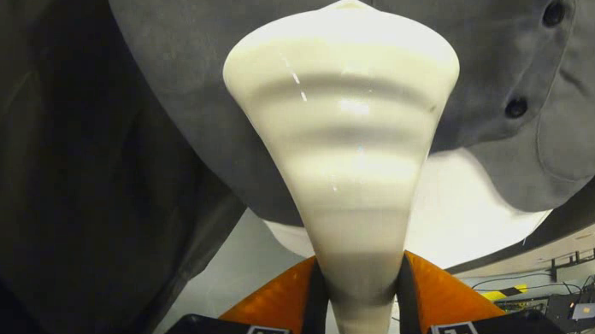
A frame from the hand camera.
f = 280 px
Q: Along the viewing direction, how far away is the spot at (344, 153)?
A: Roughly 11.2 cm from the viewpoint.
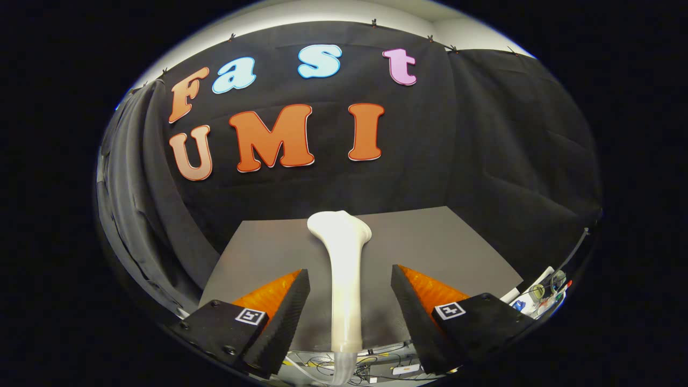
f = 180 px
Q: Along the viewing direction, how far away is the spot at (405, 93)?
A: Roughly 75.7 cm from the viewpoint.
